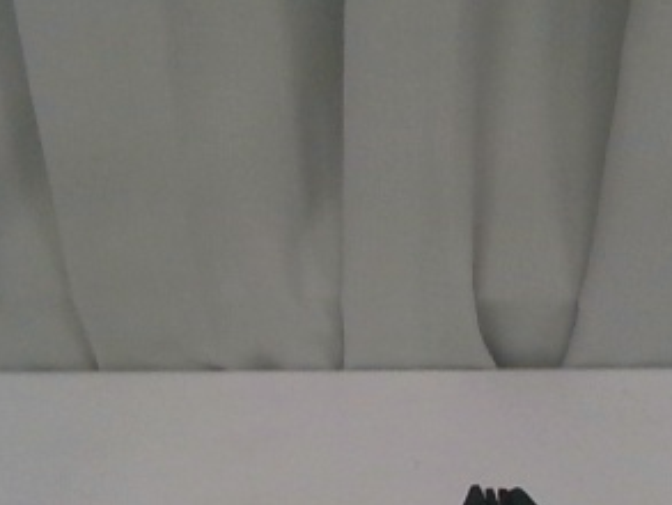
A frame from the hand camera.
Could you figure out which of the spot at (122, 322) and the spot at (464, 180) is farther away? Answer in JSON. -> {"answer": "spot at (122, 322)"}
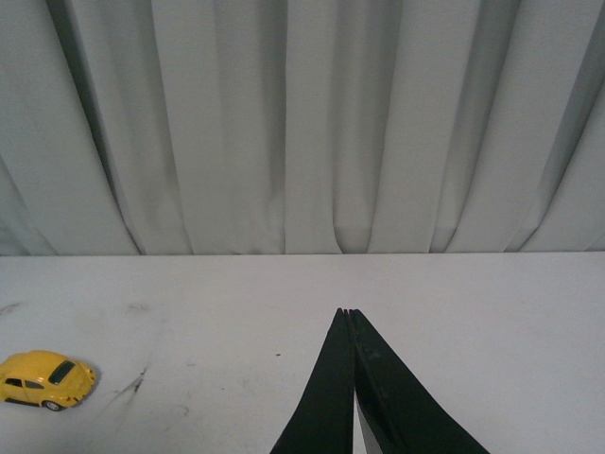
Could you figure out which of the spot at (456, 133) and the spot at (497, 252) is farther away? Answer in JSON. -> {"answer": "spot at (497, 252)"}
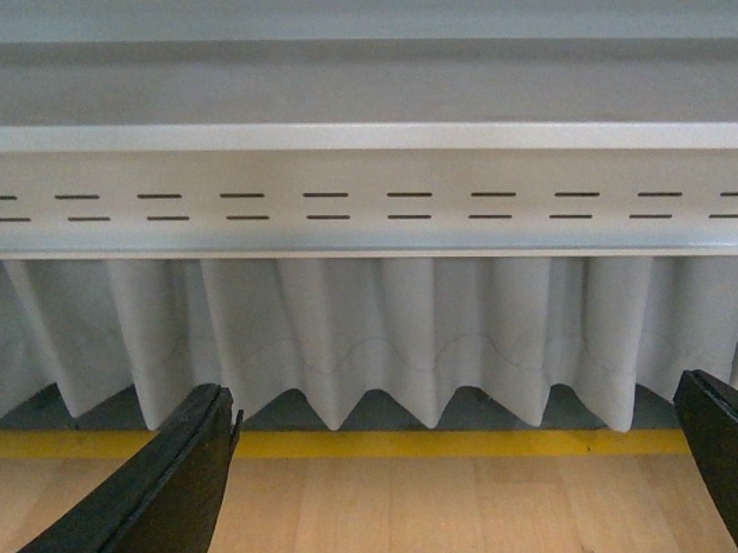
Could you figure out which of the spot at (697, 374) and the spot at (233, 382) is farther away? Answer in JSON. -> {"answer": "spot at (233, 382)"}
